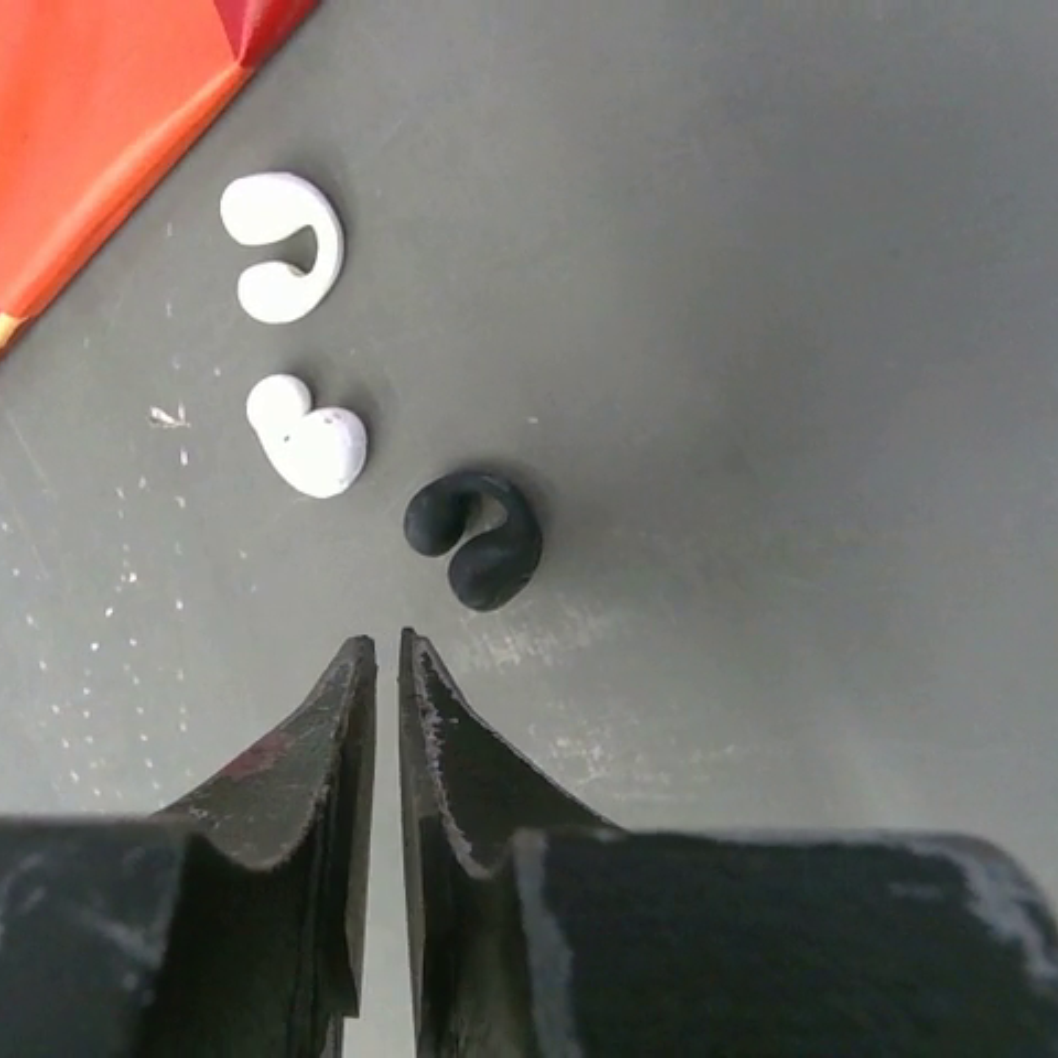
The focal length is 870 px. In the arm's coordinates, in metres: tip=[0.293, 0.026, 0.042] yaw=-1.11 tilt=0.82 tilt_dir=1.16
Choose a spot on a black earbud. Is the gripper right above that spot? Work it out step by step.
Black earbud: at (494, 563)
Where the gripper would land: (475, 603)
Offset right in the picture ≈ 0.008 m
Offset up in the picture ≈ 0.013 m
Picture right, in the arm's axes = (cos(yaw), sin(yaw)) = (cos(-1.11), sin(-1.11)) = (0.445, -0.896)
Picture up, in the arm's axes = (-sin(yaw), cos(yaw)) = (0.896, 0.445)
Move = offset right · picture right + offset up · picture up = 0.008 · (0.445, -0.896) + 0.013 · (0.896, 0.445) = (0.015, -0.001) m
Target = tip + move = (0.293, 0.026) + (0.015, -0.001) = (0.308, 0.025) m
Length of the move = √(0.015² + (-0.001)²) = 0.015 m
Lined up (within 0.02 m)? 0.015 < 0.02, so yes
